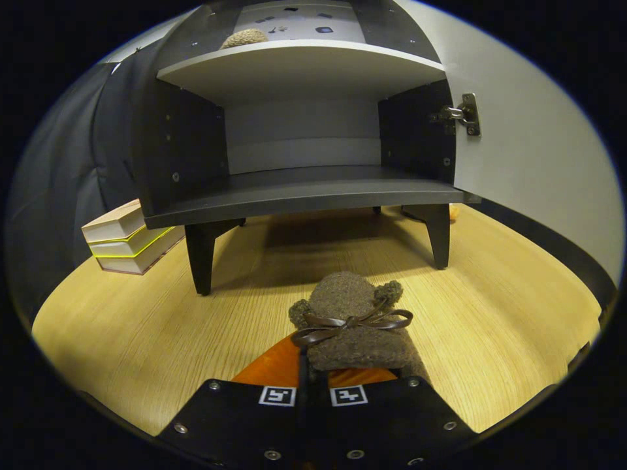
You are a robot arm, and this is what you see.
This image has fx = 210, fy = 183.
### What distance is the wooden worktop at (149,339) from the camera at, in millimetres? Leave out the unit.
149

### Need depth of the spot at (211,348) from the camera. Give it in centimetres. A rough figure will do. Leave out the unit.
15

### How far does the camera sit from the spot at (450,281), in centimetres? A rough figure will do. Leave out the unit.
23

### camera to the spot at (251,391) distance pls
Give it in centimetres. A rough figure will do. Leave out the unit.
6

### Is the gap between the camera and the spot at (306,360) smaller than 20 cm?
Yes.

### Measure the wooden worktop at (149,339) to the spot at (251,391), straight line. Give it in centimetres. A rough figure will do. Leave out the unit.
19

